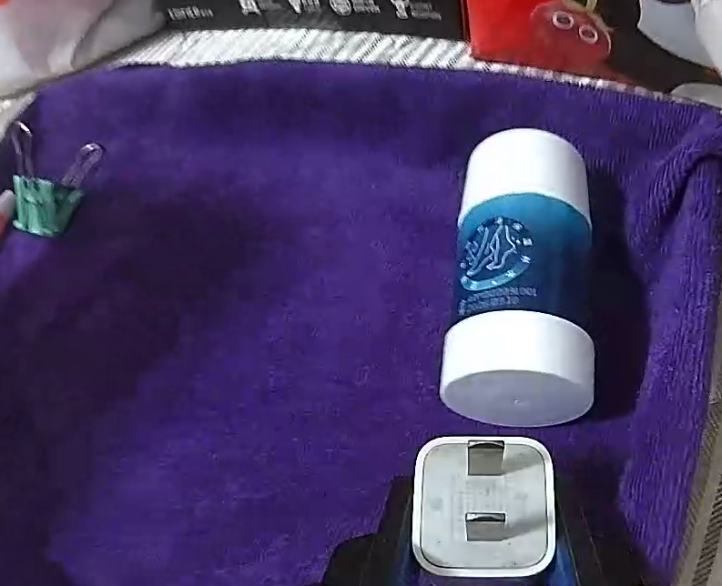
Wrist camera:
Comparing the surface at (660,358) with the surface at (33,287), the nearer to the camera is the surface at (660,358).
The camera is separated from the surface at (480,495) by 97 millimetres.
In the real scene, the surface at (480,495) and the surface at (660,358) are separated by 54 millimetres, point to point.
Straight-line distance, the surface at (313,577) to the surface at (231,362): 71 millimetres.
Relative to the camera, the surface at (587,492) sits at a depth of 123 millimetres.
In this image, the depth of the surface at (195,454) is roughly 159 millimetres.
